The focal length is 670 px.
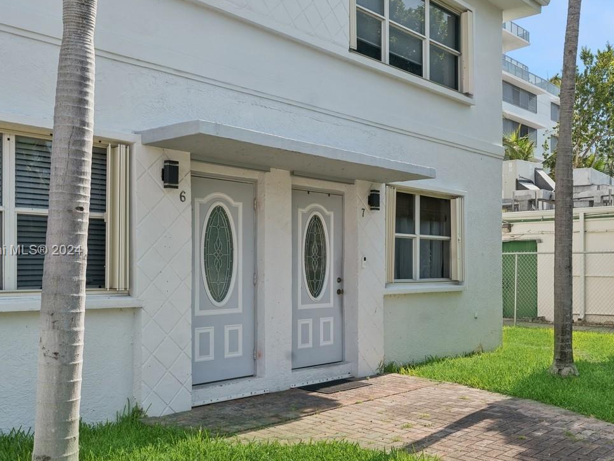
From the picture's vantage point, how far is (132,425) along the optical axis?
240 inches

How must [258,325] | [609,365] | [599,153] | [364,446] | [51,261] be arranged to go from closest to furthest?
[51,261]
[364,446]
[258,325]
[609,365]
[599,153]

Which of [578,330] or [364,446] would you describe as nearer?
[364,446]

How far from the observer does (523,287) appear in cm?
1738

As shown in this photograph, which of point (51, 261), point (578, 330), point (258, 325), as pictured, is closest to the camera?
point (51, 261)

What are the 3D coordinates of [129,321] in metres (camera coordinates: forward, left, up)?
(6.50, 1.66, -0.86)

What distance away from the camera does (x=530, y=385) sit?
25.7 feet

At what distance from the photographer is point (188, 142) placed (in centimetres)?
651

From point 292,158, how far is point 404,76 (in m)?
3.06

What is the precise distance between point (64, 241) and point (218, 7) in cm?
398

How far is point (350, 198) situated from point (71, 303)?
5152 millimetres

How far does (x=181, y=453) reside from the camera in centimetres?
517

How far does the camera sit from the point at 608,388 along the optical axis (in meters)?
7.67

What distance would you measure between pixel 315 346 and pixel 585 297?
10151 millimetres

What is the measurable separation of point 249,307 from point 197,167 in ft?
5.54

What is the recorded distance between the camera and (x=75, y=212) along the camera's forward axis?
417 cm

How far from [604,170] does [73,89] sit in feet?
124

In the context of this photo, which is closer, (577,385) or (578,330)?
(577,385)

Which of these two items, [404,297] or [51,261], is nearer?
[51,261]

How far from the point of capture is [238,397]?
7413 millimetres

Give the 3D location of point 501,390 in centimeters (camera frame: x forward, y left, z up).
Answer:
(774, -234, -192)

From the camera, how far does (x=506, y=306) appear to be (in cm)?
1757

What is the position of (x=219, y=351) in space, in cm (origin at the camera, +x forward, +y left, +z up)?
(741, 94, -133)
